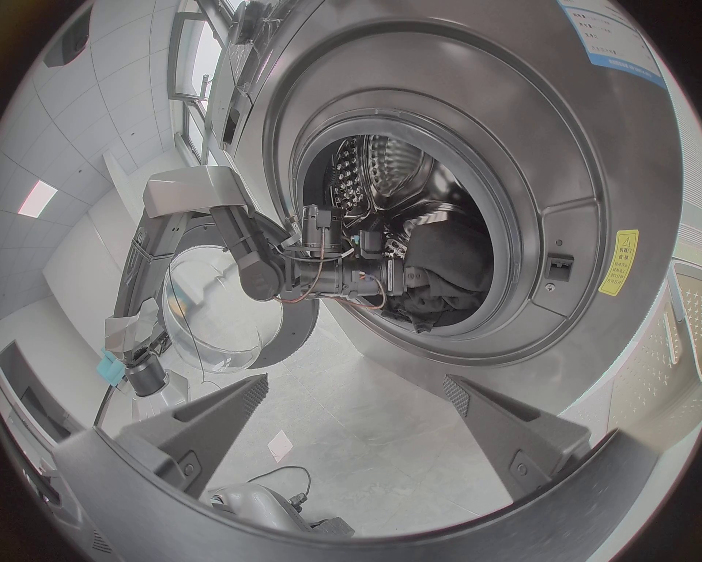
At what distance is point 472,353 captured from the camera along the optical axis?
23.5cm

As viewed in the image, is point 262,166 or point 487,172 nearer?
point 487,172

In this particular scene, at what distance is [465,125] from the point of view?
90 millimetres

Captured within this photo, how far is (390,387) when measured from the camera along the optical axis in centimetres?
54.2

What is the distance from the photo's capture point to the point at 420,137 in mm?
112

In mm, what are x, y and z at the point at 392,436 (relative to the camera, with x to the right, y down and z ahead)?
(110, 419, 416)

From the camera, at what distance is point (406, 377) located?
503 mm

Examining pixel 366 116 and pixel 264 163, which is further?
pixel 264 163

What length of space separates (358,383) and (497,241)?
0.618m

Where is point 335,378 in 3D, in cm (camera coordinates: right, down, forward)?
(-5.8, 36.2, 65.6)

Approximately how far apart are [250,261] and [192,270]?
0.803 feet

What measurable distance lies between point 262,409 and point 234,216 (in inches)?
31.55

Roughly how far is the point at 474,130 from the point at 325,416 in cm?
72.8

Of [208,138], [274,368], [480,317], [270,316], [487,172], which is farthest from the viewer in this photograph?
[208,138]

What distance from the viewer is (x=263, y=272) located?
0.210m

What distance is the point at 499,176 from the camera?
9.7cm

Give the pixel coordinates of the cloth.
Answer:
(446, 263)

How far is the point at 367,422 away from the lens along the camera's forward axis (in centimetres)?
47.7
